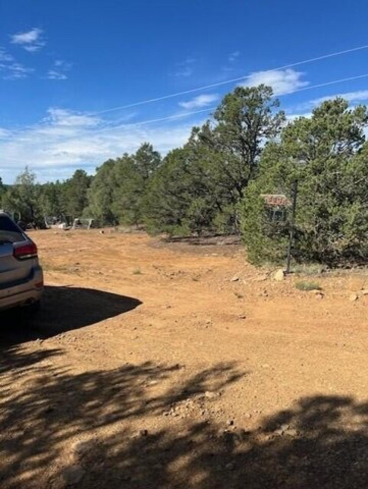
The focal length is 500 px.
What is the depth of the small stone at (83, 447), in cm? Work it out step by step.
Opposite edges: (73, 447), (91, 447)
Actual size ≈ 12.8 cm
Size in pixels = 91 - 73 = 18 px
Depth = focal length · actual size / size in pixels = 500 · 12.8 / 18 = 355.6 cm
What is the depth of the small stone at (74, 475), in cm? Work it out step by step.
Opposite edges: (61, 475), (84, 475)
Actual size ≈ 14.4 cm
Size in pixels = 84 - 61 = 23 px
Depth = focal length · actual size / size in pixels = 500 · 14.4 / 23 = 313.0 cm
